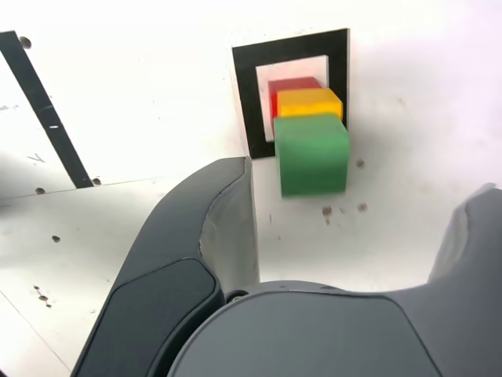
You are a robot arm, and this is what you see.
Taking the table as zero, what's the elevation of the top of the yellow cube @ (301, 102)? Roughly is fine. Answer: 8 cm
